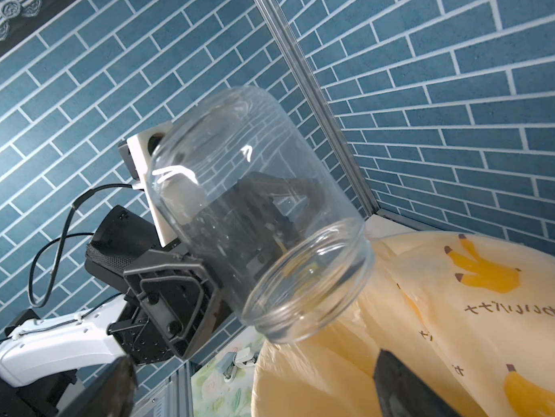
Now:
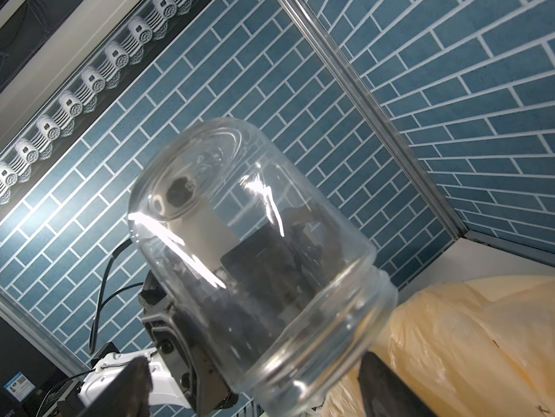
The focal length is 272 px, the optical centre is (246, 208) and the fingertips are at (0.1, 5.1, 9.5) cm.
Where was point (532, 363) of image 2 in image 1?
[421, 298]
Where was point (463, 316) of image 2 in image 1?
[378, 266]
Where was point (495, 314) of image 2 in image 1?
[400, 263]
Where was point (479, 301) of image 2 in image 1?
[389, 254]
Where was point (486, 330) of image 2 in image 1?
[392, 276]
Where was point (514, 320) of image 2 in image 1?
[412, 267]
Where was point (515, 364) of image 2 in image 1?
[410, 300]
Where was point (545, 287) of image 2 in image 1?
[436, 241]
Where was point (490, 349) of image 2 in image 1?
[393, 290]
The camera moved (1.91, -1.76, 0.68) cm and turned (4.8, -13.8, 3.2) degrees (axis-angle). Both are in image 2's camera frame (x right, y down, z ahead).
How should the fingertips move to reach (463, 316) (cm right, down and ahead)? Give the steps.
Match in image 1: (378, 266)
Lens distortion: small, but non-square pixels can throw off triangulation
Depth ≈ 24.5 cm
Right of the camera ≈ 19.7 cm
Down from the camera ≈ 9.0 cm
From the fingertips = (right, down, depth) − fingertips = (19.7, 9.0, 24.5) − (0.1, 5.1, 9.5) = (19.6, 3.9, 15.0) cm
Would the fingertips close on that exact spot? no
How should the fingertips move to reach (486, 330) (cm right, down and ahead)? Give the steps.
Match in image 1: (392, 276)
Lens distortion: small, but non-square pixels can throw off triangulation
Depth ≈ 23.3 cm
Right of the camera ≈ 20.6 cm
Down from the camera ≈ 9.7 cm
From the fingertips = (right, down, depth) − fingertips = (20.6, 9.7, 23.3) − (0.1, 5.1, 9.5) = (20.5, 4.6, 13.8) cm
Would the fingertips close on that exact spot? no
